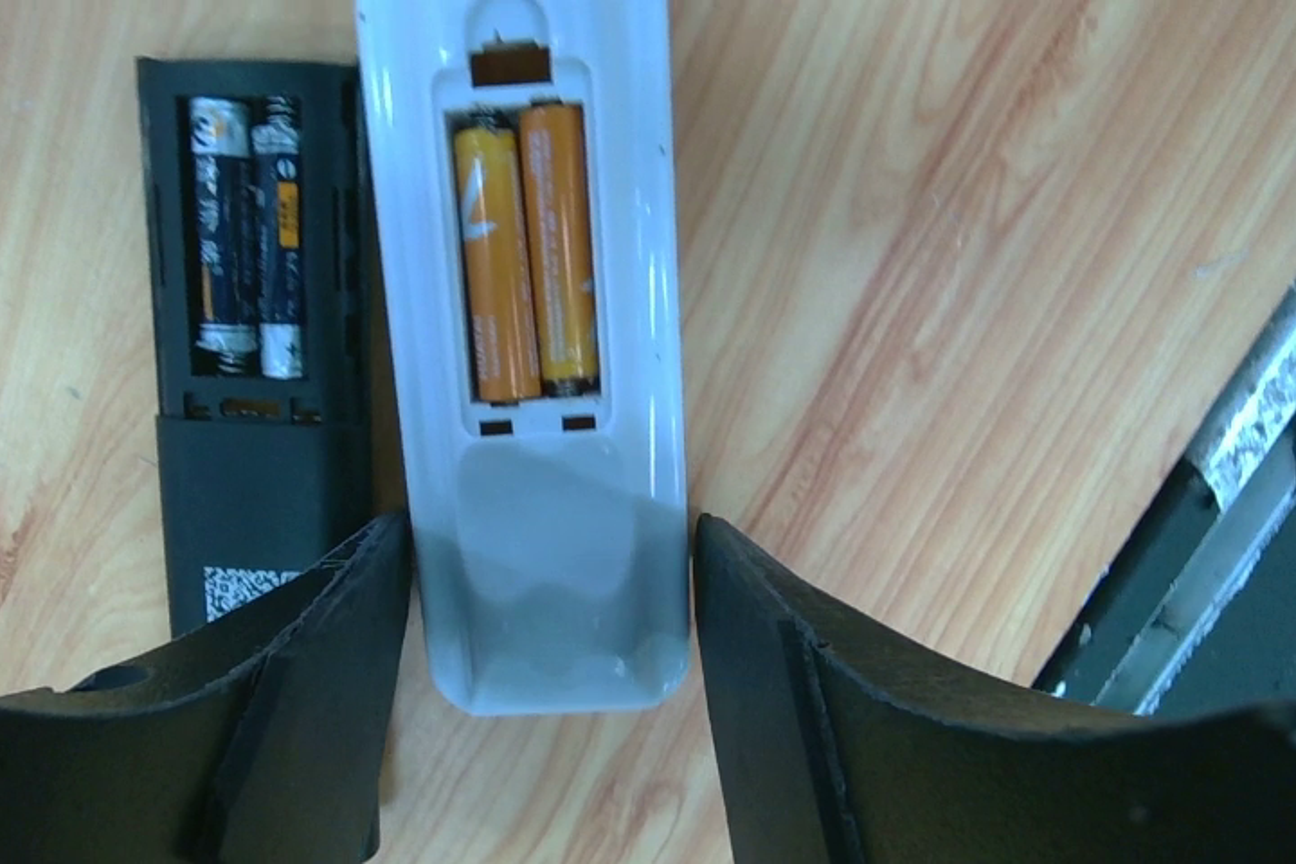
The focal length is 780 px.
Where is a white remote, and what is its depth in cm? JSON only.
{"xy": [555, 594], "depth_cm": 13.2}
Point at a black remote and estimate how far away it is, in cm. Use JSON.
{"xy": [258, 485], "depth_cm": 13.7}
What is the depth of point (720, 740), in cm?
12.1
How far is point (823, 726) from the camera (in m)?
0.077
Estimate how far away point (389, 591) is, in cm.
12.8
